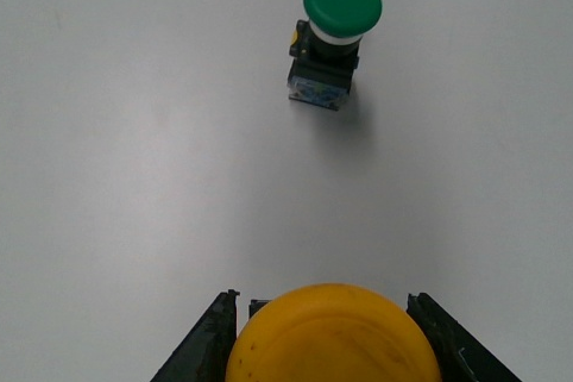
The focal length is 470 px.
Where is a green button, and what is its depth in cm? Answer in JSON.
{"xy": [341, 1], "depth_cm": 21.9}
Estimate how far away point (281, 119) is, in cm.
27.5
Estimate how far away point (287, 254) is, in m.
0.250
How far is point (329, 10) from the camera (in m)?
0.217
